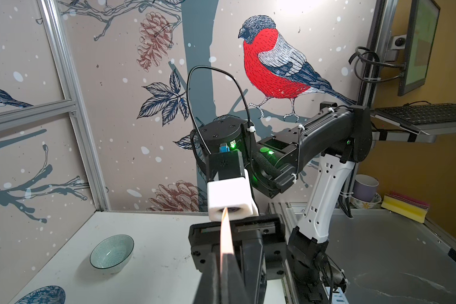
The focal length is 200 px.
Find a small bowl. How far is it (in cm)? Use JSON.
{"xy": [110, 256], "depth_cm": 60.0}
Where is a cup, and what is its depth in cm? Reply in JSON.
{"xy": [366, 183], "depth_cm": 80.7}
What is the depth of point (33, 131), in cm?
61.6
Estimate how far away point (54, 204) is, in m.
0.690
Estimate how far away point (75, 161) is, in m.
0.785
